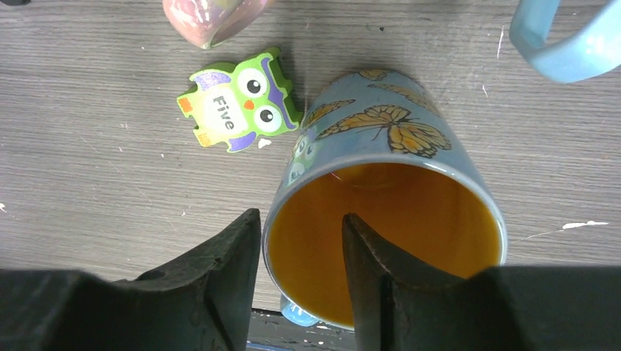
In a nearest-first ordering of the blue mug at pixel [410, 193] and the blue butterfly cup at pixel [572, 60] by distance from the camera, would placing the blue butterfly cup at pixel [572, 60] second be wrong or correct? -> wrong
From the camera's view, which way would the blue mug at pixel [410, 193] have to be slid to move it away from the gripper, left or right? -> right
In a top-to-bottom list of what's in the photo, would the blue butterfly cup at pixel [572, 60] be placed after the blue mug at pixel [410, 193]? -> no
